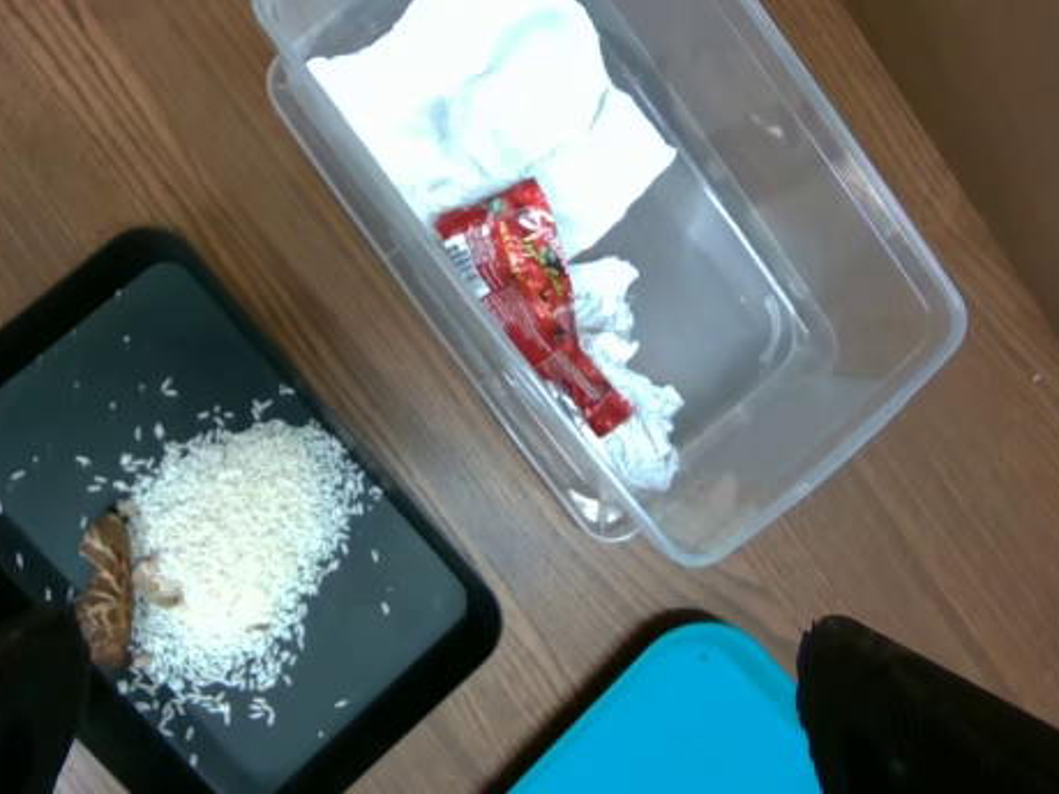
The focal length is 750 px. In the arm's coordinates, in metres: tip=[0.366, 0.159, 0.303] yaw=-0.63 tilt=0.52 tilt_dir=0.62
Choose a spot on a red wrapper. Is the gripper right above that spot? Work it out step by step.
Red wrapper: pixel (499, 236)
Spot straight below the gripper: (341, 467)
Offset right in the image ≈ 0.074 m
Offset up in the image ≈ 0.119 m
Image right, in the arm's axes = (cos(yaw), sin(yaw)) = (cos(-0.63), sin(-0.63)) = (0.808, -0.589)
Image up, in the arm's axes = (-sin(yaw), cos(yaw)) = (0.589, 0.808)
Move = offset right × image right + offset up × image up = 0.074 × (0.808, -0.589) + 0.119 × (0.589, 0.808) = (0.130, 0.053) m
Target = tip + move = (0.366, 0.159) + (0.130, 0.053) = (0.496, 0.212) m
Length of the move = √(0.130² + 0.053²) = 0.140 m
Lined up (within 0.02 m)? 0.140 ≥ 0.02, so no
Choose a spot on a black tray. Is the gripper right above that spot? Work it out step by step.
Black tray: pixel (54, 393)
Spot straight below the gripper: (341, 467)
Offset right in the image ≈ -0.145 m
Offset up in the image ≈ 0.036 m
Image right, in the arm's axes = (cos(yaw), sin(yaw)) = (cos(-0.63), sin(-0.63)) = (0.808, -0.589)
Image up, in the arm's axes = (-sin(yaw), cos(yaw)) = (0.589, 0.808)
Move = offset right × image right + offset up × image up = -0.145 × (0.808, -0.589) + 0.036 × (0.589, 0.808) = (-0.096, 0.114) m
Target = tip + move = (0.366, 0.159) + (-0.096, 0.114) = (0.270, 0.273) m
Length of the move = √((-0.096)² + 0.114²) = 0.149 m
Lined up (within 0.02 m)? 0.149 ≥ 0.02, so no
